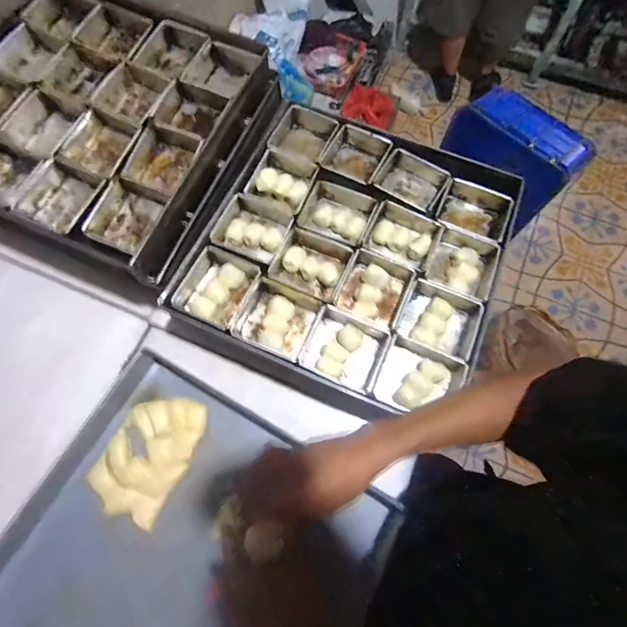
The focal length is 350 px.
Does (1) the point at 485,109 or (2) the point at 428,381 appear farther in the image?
(1) the point at 485,109

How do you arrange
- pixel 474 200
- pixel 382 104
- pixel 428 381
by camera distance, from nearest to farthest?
pixel 428 381
pixel 474 200
pixel 382 104

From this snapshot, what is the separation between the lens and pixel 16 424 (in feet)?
2.498

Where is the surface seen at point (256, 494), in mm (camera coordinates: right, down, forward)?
(-73, 232, 445)

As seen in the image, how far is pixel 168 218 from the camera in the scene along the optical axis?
530 millimetres

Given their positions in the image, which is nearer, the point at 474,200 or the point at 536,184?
the point at 474,200

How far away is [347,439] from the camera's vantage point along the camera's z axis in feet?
1.334

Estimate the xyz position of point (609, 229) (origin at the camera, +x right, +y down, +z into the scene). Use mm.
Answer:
(1368, -388, 1606)

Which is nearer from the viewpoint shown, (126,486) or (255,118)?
(126,486)

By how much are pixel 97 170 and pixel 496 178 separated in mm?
681

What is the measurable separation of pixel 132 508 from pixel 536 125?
4.680ft

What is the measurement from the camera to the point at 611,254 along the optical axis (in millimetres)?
1569

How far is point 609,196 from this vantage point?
5.510 feet

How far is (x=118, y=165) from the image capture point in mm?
544

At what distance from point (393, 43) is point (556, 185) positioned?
1463 millimetres

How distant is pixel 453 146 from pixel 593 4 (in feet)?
4.788

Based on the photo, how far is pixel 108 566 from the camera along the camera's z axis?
1.879 feet

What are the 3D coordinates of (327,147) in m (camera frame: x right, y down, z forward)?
(0.026, -0.303, 0.635)

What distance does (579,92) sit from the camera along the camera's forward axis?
1.898 m

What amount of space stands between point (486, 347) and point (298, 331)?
29.85 inches

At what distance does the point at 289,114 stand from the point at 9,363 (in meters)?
0.803

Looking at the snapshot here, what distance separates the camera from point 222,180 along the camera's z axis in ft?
1.937

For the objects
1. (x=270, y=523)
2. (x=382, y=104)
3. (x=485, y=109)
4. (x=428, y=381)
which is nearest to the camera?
(x=270, y=523)
